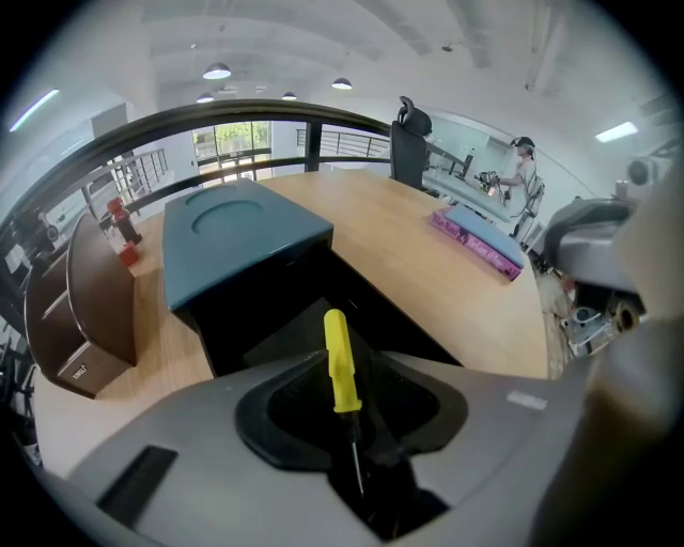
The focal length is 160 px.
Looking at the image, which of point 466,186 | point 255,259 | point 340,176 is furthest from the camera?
point 466,186

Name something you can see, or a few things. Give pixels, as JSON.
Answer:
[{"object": "screwdriver", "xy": [340, 363]}]

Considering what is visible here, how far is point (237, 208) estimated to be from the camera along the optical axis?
16.2 centimetres

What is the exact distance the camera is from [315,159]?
0.650m

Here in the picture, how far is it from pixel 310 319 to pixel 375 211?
302 mm

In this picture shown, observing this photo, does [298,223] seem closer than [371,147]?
Yes

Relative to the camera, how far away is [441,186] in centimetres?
103.8

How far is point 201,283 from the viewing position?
9.0cm

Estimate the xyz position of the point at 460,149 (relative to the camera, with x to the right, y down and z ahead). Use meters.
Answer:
(3.612, -3.831, 3.623)

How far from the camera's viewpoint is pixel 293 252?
0.136 metres

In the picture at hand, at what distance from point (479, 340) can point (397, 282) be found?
134 millimetres

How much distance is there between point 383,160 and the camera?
95.7cm

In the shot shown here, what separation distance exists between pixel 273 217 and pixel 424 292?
21.0cm

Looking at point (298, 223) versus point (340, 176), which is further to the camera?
point (340, 176)

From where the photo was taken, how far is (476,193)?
1.115 m

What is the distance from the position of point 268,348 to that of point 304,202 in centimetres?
31.7

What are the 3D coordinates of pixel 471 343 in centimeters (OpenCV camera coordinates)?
(15.6, 8.7, 15.7)

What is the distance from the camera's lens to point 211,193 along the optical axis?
189 mm
